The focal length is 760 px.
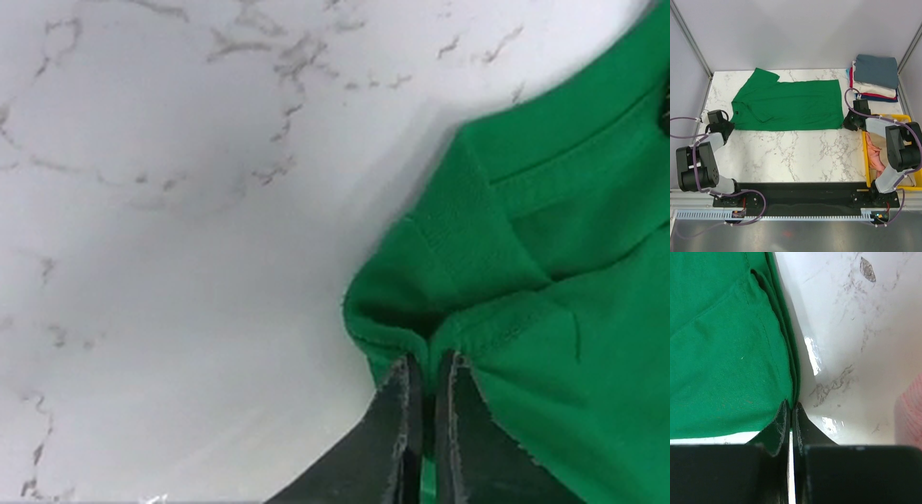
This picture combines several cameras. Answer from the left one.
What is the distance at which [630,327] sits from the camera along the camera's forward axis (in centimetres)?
18.7

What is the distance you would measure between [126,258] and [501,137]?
8.5 cm

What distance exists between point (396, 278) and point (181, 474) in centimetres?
6.0

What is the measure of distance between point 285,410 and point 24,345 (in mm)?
52

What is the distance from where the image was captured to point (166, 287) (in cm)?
15.1

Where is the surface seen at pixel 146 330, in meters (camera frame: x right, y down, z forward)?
(-0.036, 0.015, 0.151)

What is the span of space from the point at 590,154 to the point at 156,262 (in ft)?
0.336

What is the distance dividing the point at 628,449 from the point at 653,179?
0.073 meters

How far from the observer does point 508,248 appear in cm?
16.9

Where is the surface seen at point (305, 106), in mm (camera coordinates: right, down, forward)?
(-5, -29, 156)

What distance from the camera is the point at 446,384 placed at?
0.122 metres

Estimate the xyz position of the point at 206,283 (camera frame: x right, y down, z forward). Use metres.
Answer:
(-0.025, 0.006, 0.154)

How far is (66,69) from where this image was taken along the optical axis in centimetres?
14.1

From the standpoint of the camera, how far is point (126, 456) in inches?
6.00

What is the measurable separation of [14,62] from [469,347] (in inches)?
4.14

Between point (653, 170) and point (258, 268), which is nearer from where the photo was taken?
point (258, 268)

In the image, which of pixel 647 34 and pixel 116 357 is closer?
pixel 116 357

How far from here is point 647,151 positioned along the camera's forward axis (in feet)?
0.600

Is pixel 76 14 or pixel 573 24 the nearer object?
pixel 76 14

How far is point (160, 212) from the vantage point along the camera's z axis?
149 millimetres

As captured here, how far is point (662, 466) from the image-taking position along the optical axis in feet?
0.656
